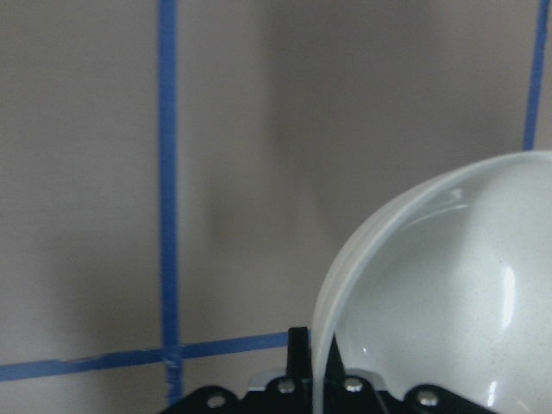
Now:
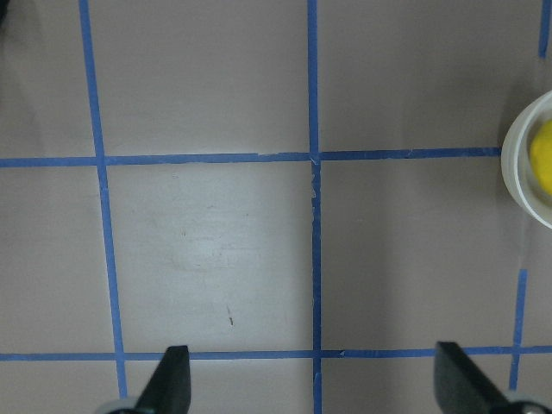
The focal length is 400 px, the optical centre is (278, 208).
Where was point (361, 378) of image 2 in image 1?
out of view
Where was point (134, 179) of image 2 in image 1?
out of view
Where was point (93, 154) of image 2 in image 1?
out of view
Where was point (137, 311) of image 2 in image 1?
out of view
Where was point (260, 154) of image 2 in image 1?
[52, 358]
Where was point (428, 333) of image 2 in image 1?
out of view
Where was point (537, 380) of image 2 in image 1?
out of view
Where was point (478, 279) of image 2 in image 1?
out of view
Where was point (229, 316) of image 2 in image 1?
out of view
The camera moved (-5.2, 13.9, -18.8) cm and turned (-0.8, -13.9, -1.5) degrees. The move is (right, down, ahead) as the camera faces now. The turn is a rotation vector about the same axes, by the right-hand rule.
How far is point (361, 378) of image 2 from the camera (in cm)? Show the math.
In image 1: out of view, so can't triangulate
Depth: about 49.0 cm
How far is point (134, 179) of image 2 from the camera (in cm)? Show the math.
In image 1: out of view, so can't triangulate
Depth: about 44.9 cm
